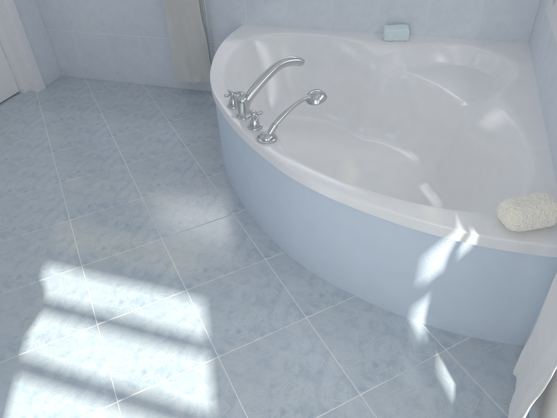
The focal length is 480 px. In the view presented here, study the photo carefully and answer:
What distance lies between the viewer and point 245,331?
1.67m

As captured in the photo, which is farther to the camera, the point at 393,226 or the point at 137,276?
the point at 137,276

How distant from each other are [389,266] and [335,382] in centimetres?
41

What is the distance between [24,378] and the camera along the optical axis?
5.12 ft

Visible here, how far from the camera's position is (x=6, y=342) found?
5.50 ft

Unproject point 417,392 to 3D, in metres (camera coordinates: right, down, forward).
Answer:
(0.42, 0.56, 1.46)

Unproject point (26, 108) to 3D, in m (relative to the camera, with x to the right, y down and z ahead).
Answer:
(-1.62, -0.65, 3.11)

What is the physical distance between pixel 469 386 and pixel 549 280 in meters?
0.40

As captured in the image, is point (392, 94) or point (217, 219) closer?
point (217, 219)

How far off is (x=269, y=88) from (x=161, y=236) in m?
1.15

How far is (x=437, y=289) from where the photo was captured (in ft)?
5.04

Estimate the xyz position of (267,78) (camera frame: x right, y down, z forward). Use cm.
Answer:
(-4, -51, 188)

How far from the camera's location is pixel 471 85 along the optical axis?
227cm

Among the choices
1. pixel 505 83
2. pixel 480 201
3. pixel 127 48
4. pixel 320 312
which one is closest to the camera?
pixel 320 312

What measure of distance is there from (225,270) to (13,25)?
231 centimetres

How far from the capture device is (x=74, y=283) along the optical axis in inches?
74.0

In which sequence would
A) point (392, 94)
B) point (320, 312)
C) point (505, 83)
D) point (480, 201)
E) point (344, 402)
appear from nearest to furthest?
point (344, 402) < point (320, 312) < point (480, 201) < point (505, 83) < point (392, 94)

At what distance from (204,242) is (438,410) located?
1091mm

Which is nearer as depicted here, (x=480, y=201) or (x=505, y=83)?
(x=480, y=201)

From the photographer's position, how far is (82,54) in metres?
3.33

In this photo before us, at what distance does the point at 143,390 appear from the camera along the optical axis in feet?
4.95

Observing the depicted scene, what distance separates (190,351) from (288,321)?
0.35 m

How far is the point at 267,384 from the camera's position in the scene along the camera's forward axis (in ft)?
4.94
